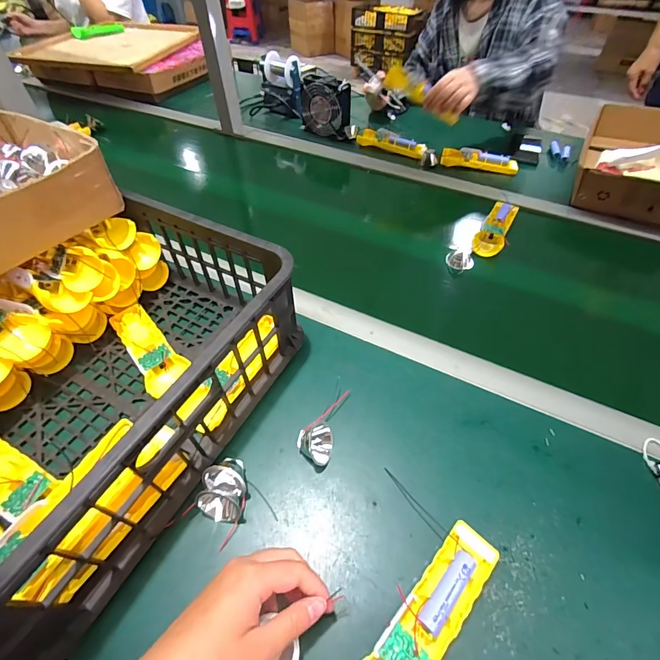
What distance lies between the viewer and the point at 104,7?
1379mm

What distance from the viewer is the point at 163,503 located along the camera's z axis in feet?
1.226

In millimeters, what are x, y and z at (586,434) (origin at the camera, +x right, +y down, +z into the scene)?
(292, 118, 408)

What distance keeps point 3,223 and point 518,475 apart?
0.589 metres

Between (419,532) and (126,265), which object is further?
(126,265)

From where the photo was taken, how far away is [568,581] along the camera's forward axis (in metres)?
0.326

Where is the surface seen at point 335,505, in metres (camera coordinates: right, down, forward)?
(0.007, 0.176, 0.377)

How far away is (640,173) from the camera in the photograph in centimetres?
62.0

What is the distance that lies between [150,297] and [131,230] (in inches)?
3.80

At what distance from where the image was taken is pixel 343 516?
0.371 metres

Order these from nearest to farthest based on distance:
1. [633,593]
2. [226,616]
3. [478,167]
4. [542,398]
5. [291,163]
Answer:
1. [226,616]
2. [633,593]
3. [542,398]
4. [478,167]
5. [291,163]

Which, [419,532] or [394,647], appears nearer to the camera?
[394,647]

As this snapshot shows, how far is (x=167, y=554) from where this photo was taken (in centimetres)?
35.7

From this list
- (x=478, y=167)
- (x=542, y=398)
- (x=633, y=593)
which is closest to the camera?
(x=633, y=593)

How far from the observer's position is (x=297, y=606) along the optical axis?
0.933 ft

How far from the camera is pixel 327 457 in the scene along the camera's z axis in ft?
1.308

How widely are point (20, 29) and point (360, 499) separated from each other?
212.7 cm

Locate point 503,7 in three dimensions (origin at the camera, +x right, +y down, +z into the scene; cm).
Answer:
(42.4, -78.2, 84.0)

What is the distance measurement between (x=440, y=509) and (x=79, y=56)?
1.404 m

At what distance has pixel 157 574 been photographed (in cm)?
35.0

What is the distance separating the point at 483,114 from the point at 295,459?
1.063m

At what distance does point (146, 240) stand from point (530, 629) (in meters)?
0.601

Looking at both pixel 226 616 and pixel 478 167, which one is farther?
pixel 478 167
